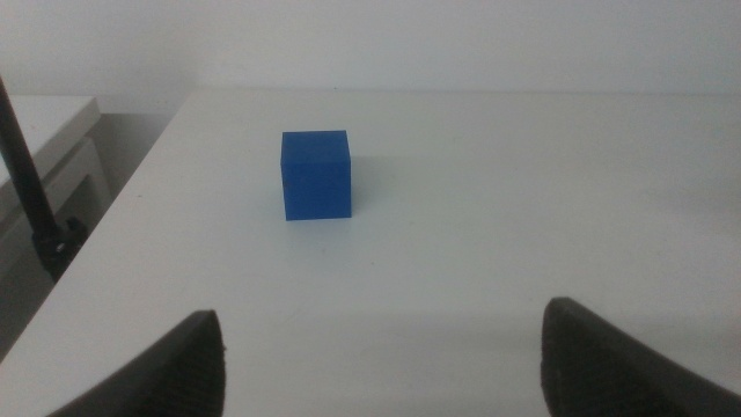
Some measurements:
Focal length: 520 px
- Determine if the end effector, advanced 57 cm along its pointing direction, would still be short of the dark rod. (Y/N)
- N
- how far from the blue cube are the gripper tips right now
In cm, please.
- 27.8 cm
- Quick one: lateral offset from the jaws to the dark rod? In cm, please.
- Left by 28.3 cm
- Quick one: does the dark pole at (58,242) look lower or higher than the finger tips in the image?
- Higher
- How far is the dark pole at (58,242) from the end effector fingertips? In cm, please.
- 43.0 cm
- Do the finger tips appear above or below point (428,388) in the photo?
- Above
